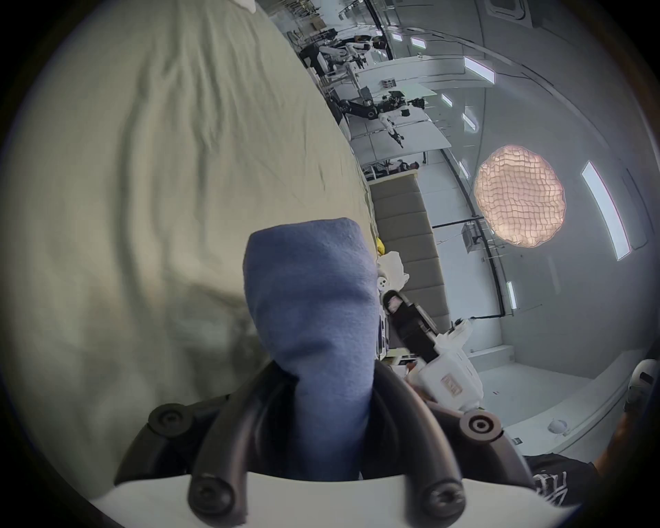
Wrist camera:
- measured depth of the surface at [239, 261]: 176 millimeters
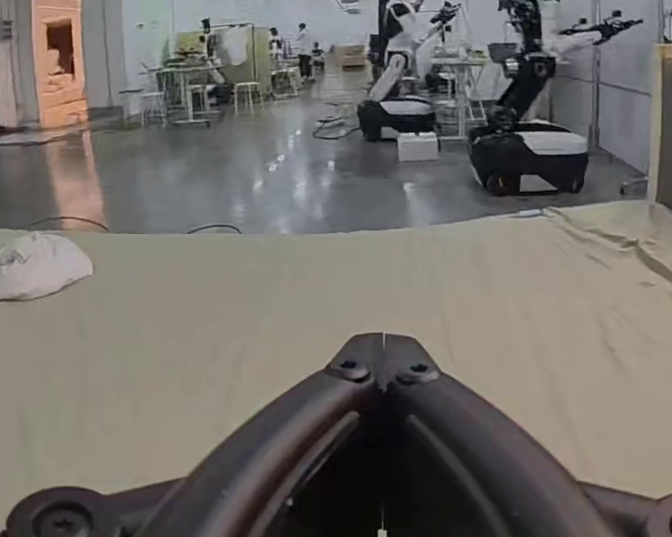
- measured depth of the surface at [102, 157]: 4216 millimeters
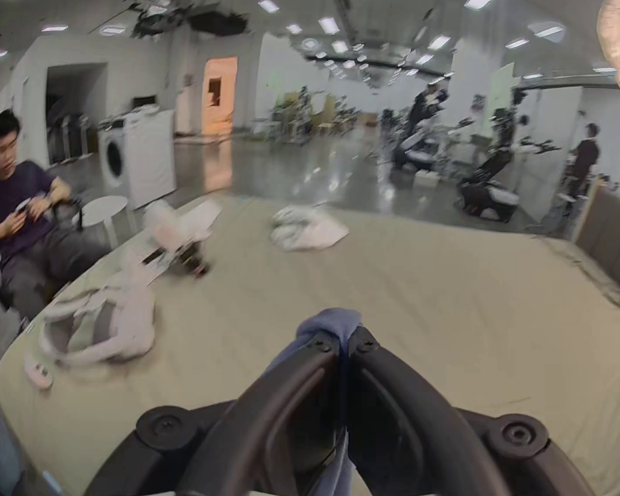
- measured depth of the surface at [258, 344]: 459 millimeters
